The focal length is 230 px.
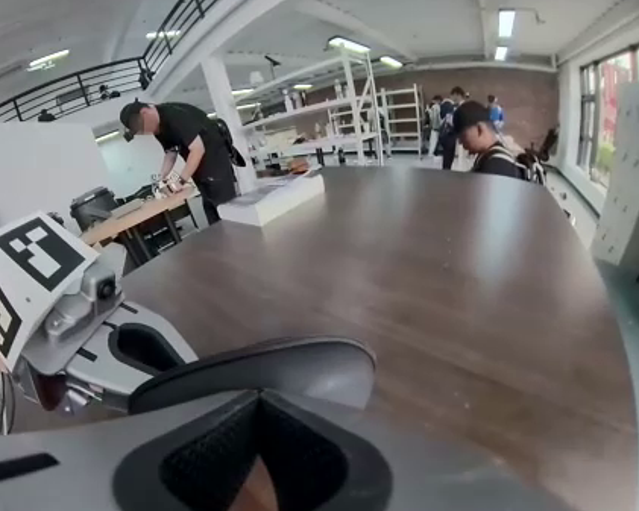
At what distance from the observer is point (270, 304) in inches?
11.20

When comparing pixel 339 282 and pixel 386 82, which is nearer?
pixel 339 282

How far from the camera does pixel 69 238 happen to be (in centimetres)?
10.6

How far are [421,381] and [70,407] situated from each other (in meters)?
0.298

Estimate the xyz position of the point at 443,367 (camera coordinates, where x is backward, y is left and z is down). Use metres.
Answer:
(-0.193, -0.119, 0.098)

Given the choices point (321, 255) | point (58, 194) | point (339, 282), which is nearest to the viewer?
point (339, 282)

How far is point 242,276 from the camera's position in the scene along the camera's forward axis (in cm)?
34.4

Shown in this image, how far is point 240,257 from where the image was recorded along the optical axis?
0.400 m

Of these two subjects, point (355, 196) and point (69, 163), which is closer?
point (355, 196)

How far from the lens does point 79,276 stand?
0.320 feet

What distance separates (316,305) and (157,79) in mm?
5494

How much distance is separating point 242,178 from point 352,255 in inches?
144.40

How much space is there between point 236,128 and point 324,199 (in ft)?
11.291

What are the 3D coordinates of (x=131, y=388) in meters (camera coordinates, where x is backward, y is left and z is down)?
(-0.093, 0.110, 0.081)

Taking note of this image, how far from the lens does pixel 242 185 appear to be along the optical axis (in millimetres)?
3614

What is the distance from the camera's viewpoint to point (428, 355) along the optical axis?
206mm

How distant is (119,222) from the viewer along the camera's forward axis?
1.112m

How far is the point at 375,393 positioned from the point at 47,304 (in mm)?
245

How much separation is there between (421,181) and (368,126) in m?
2.552

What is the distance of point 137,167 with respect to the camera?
178.96 inches

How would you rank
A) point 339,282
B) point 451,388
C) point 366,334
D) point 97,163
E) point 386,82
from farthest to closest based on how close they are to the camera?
1. point 386,82
2. point 97,163
3. point 339,282
4. point 366,334
5. point 451,388

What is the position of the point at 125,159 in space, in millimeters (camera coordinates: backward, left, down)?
(-4259, 4659, -2607)

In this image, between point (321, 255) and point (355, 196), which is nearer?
point (321, 255)
